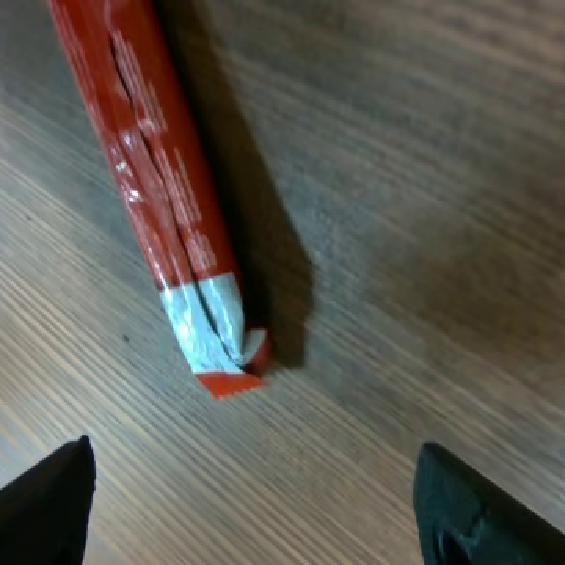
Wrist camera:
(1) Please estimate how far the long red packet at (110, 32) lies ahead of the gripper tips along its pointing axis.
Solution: 4.8 cm
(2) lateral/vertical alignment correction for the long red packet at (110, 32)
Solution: left: 3.1 cm; up: 7.5 cm
